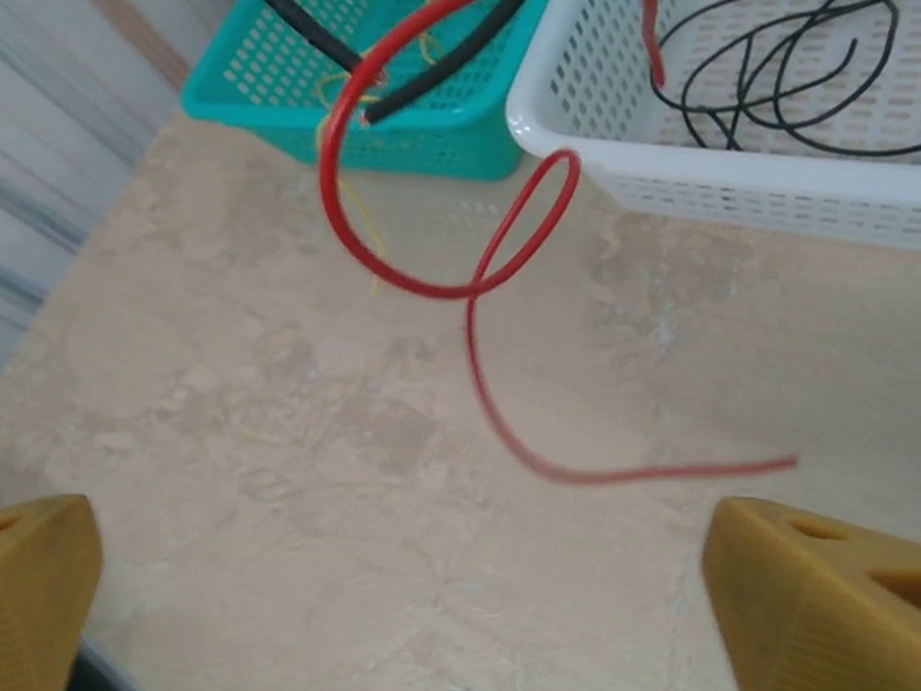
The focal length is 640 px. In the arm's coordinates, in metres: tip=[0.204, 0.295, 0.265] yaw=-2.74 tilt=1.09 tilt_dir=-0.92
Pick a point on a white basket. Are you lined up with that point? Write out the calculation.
White basket: pixel (582, 95)
Spot straight below the gripper: (643, 642)
Gap right in the image ≈ 0.027 m (measured in the arm's xy plane; from this camera angle, the point appears left of the landing spot)
Gap up in the image ≈ 0.266 m
Image right, in the arm's axes = (cos(yaw), sin(yaw)) = (cos(-2.74), sin(-2.74)) = (-0.920, -0.391)
Image up, in the arm's axes = (-sin(yaw), cos(yaw)) = (0.391, -0.920)
Move = gap right × image right + gap up × image up = 0.027 × (-0.920, -0.391) + 0.266 × (0.391, -0.920) = (0.079, -0.255) m
New position = tip + move = (0.204, 0.295) + (0.079, -0.255) = (0.283, 0.040) m
Length of the move = √(0.079² + (-0.255)²) = 0.267 m
Lined up (within 0.02 m)? 0.267 ≥ 0.02, so no
